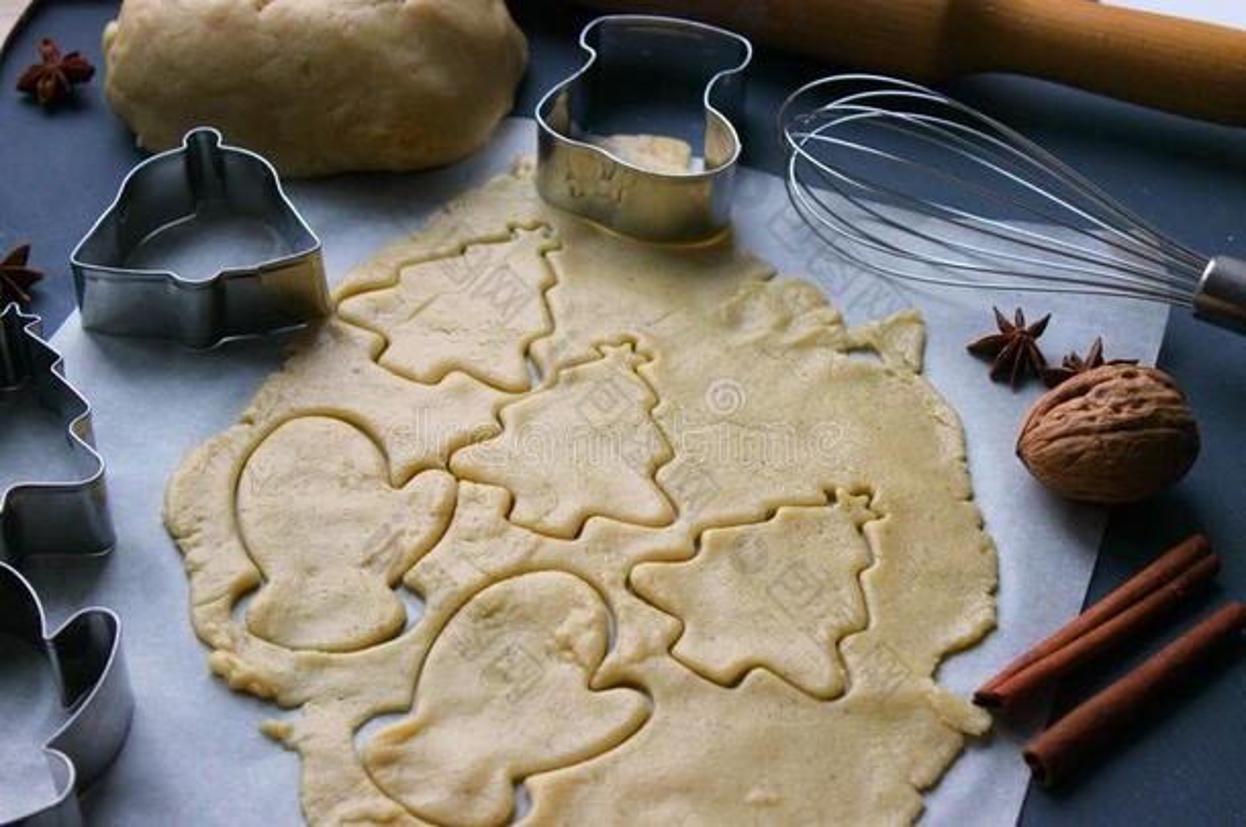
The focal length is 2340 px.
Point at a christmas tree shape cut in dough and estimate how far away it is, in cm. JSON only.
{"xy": [769, 595], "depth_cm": 51.8}
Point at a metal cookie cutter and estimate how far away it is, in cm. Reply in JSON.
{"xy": [199, 239], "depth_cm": 59.1}
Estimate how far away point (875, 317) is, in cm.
58.3
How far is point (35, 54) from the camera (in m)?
0.65
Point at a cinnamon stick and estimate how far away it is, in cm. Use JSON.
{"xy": [1104, 611], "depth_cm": 51.6}
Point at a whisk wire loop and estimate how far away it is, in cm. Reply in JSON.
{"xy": [963, 201], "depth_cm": 61.7}
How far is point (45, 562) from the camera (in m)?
0.52
